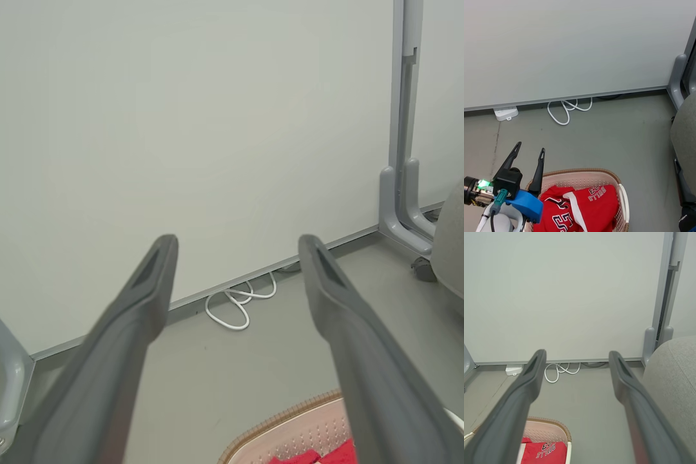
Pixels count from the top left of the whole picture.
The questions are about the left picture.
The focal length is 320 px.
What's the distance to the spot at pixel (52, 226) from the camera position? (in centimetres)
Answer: I'd estimate 60.2 cm.
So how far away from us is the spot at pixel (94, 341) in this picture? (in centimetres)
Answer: That's 7.1 cm.
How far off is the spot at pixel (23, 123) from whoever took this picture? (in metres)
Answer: Approximately 0.515 m.
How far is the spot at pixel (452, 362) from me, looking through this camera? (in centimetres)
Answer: The camera is 56.6 cm from the spot at pixel (452, 362).
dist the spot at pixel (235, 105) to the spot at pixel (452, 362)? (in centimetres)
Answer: About 63.8 cm apart.
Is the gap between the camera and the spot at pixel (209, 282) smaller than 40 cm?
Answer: nope
